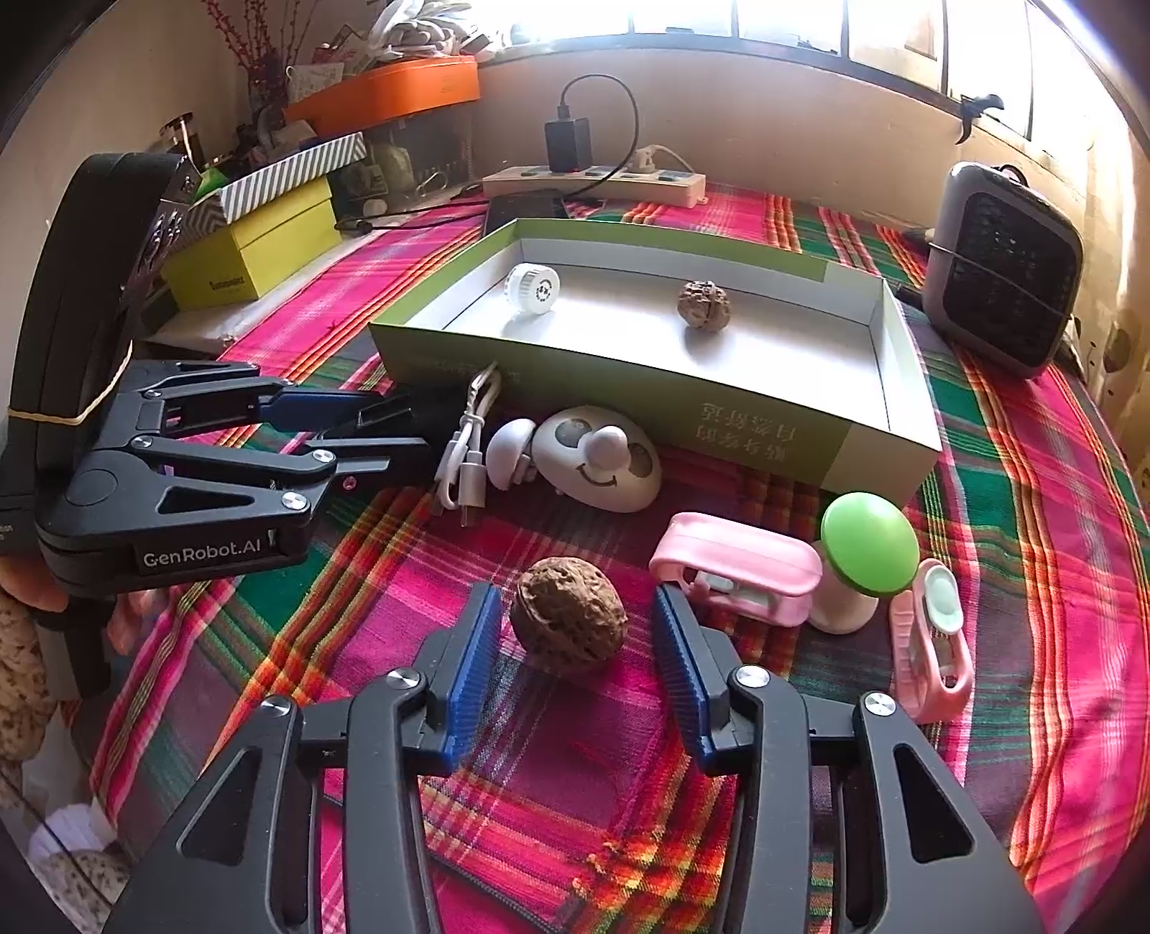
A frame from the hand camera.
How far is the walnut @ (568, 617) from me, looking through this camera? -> 4.1 inches.
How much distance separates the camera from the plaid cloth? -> 3.5 inches.
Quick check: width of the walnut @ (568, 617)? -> 1.1 inches.
